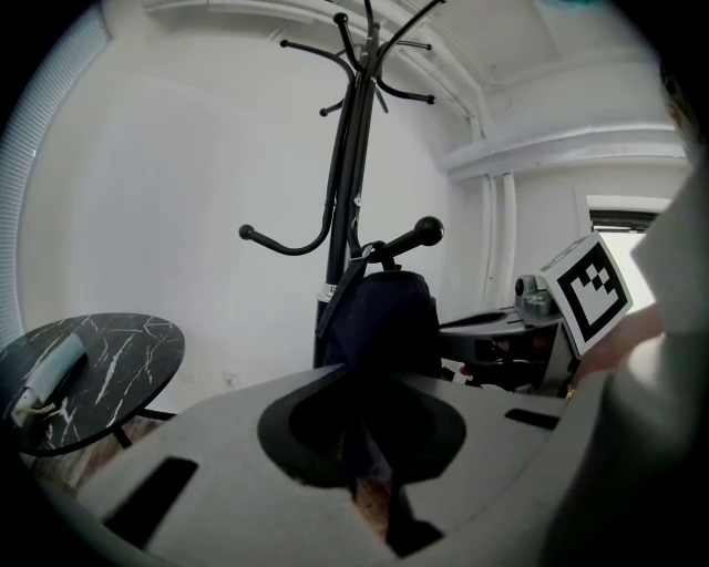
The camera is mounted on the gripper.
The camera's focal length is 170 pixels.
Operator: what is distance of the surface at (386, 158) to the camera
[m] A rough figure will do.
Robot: The depth is 0.96 m.
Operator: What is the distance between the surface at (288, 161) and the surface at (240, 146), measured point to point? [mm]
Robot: They're about 254 mm apart.
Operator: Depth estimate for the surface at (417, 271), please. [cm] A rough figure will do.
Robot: Its depth is about 121 cm.
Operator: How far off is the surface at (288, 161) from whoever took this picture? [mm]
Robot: 706 mm.
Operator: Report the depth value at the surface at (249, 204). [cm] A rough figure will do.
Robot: It's roughly 66 cm from the lens.
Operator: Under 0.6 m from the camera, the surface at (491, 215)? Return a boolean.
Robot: false
